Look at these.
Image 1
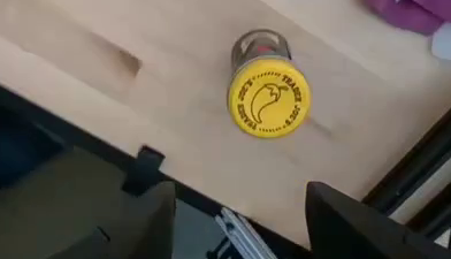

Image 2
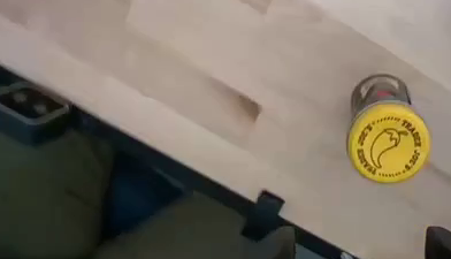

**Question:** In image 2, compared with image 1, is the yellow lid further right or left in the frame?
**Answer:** Right

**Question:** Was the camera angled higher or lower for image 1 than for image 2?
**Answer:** Lower

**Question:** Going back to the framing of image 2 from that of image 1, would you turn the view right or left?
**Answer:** Left

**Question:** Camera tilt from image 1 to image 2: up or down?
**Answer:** Up

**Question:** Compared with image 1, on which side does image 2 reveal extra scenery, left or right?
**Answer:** Left

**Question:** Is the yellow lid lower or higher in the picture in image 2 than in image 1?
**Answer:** Lower

